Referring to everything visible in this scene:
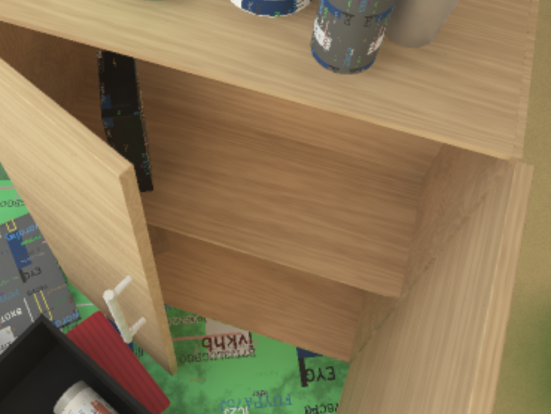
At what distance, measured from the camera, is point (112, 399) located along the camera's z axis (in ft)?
3.150

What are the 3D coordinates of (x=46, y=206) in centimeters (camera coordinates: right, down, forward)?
(-26.1, -0.1, 69.1)

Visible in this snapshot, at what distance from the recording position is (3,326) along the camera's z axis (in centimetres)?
98.8

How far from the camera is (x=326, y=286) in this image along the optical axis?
1077 millimetres

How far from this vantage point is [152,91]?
826 millimetres

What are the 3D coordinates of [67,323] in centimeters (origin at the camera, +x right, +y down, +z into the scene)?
(-34.5, 19.4, 101.1)

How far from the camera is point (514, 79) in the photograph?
49.8 centimetres

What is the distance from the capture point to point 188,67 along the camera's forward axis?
18.80 inches

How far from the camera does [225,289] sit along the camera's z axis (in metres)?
1.058

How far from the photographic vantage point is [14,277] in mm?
1027

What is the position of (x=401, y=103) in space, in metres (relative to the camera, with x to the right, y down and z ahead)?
(0.096, -0.079, 0.478)

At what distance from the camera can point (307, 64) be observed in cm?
48.8
